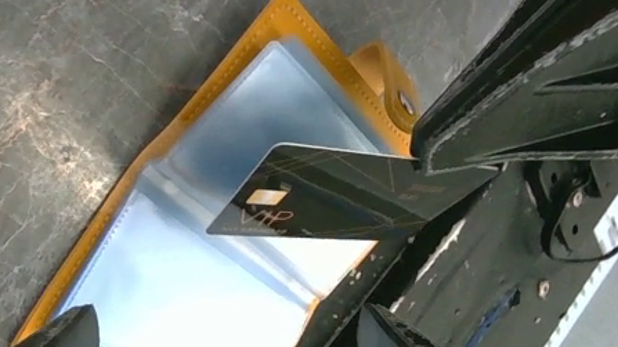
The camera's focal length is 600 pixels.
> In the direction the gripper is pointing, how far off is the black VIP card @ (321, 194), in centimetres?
4.5 cm
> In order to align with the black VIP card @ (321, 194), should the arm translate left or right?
right
